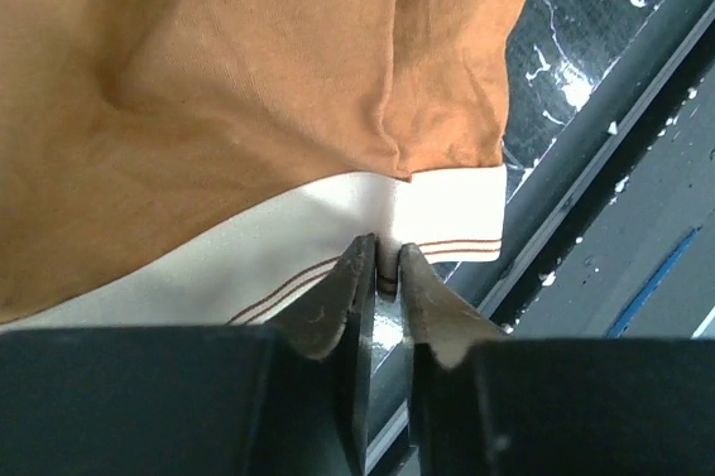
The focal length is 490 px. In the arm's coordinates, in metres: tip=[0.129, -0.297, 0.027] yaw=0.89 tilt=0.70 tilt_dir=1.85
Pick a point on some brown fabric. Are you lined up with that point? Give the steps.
Brown fabric: pixel (210, 46)
Going straight down, the gripper lands at: (389, 252)
Gap right in the picture ≈ -0.046 m
Gap up in the picture ≈ 0.060 m
Picture right, in the arm's axes = (cos(yaw), sin(yaw)) = (cos(0.89), sin(0.89)) = (0.629, 0.777)
Picture up, in the arm's axes = (-sin(yaw), cos(yaw)) = (-0.777, 0.629)
Move = gap right × picture right + gap up × picture up = -0.046 × (0.629, 0.777) + 0.060 × (-0.777, 0.629) = (-0.076, 0.002) m
Goal = tip + move = (0.129, -0.297) + (-0.076, 0.002) = (0.053, -0.295) m
Distance to move = √((-0.076)² + 0.002²) = 0.076 m
Lined up (within 0.02 m)? 0.076 ≥ 0.02, so no
